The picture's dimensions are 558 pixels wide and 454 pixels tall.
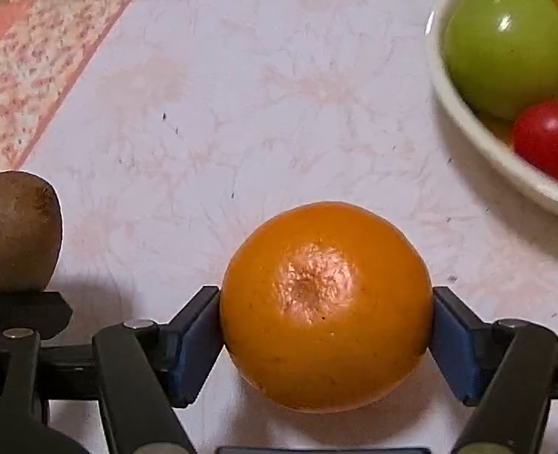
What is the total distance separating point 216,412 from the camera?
0.181m

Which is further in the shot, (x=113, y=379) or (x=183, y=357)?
(x=183, y=357)

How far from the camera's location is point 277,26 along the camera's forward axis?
300 millimetres

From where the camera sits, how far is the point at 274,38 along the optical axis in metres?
0.293

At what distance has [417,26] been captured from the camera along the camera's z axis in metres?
0.276

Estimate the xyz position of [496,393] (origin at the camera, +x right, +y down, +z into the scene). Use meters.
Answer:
(0.031, 0.025, 0.074)

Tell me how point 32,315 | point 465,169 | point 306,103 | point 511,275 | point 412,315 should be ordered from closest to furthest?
point 412,315 → point 32,315 → point 511,275 → point 465,169 → point 306,103

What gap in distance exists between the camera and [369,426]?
0.169 m

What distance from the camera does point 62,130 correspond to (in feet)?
0.931

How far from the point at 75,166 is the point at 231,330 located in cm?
17.1

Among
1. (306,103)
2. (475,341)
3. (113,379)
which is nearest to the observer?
(113,379)

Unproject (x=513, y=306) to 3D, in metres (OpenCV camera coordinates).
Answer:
(0.081, 0.030, 0.180)

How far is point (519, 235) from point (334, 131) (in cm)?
9.4

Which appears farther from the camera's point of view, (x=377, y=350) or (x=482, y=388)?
(x=377, y=350)

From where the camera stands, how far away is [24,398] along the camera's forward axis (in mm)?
70

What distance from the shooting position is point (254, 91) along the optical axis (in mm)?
271

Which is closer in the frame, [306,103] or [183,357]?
[183,357]

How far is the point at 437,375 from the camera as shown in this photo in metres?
0.173

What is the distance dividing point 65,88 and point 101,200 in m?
0.102

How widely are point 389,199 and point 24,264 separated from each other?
138 mm

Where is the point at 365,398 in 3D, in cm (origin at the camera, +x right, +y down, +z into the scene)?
(2.0, 4.1, 12.5)

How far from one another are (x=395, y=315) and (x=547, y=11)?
0.146m

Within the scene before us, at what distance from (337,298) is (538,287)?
100 millimetres
